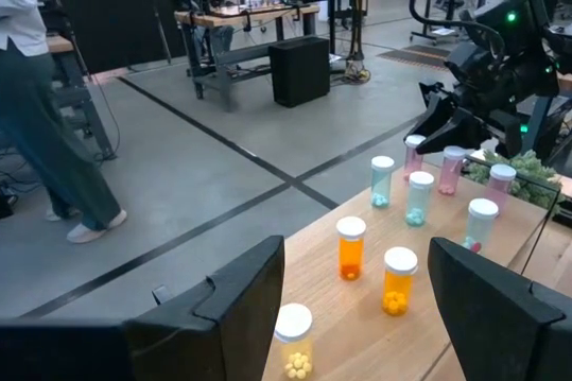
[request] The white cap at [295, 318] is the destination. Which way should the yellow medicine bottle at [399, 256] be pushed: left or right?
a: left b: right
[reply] a
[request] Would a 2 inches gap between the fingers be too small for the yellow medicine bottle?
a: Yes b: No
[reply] b
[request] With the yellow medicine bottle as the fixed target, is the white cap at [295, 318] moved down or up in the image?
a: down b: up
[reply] b
